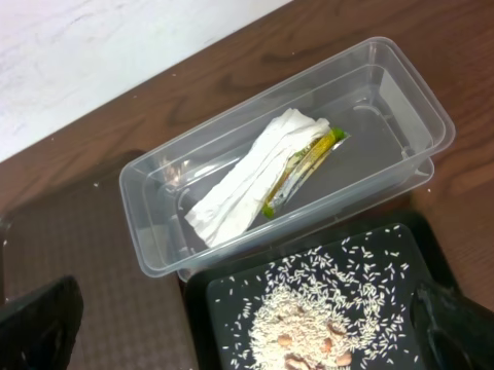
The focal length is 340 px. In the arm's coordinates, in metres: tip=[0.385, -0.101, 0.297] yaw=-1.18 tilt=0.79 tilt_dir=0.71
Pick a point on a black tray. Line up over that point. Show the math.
Black tray: pixel (225, 299)
Going straight down, the gripper lands at: (325, 296)
Offset right in the picture ≈ -0.117 m
Offset up in the picture ≈ -0.005 m
Picture right, in the arm's axes = (cos(yaw), sin(yaw)) = (cos(-1.18), sin(-1.18)) = (0.381, -0.925)
Picture up, in the arm's axes = (-sin(yaw), cos(yaw)) = (0.925, 0.381)
Move = offset right × picture right + offset up × picture up = -0.117 × (0.381, -0.925) + (-0.005) × (0.925, 0.381) = (-0.049, 0.106) m
Goal = tip + move = (0.385, -0.101) + (-0.049, 0.106) = (0.336, 0.005) m
Length of the move = √((-0.049)² + 0.106²) = 0.117 m
Lined up already (within 0.02 m)? 0.117 ≥ 0.02, so no
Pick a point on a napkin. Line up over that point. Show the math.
Napkin: pixel (245, 185)
Going straight down, the gripper lands at: (325, 296)
Offset right in the picture ≈ -0.086 m
Offset up in the picture ≈ 0.128 m
Picture right, in the arm's axes = (cos(yaw), sin(yaw)) = (cos(-1.18), sin(-1.18)) = (0.381, -0.925)
Picture up, in the arm's axes = (-sin(yaw), cos(yaw)) = (0.925, 0.381)
Move = offset right × picture right + offset up × picture up = -0.086 × (0.381, -0.925) + 0.128 × (0.925, 0.381) = (0.086, 0.128) m
Goal = tip + move = (0.385, -0.101) + (0.086, 0.128) = (0.471, 0.027) m
Length of the move = √(0.086² + 0.128²) = 0.154 m
Lined up already (within 0.02 m)? 0.154 ≥ 0.02, so no
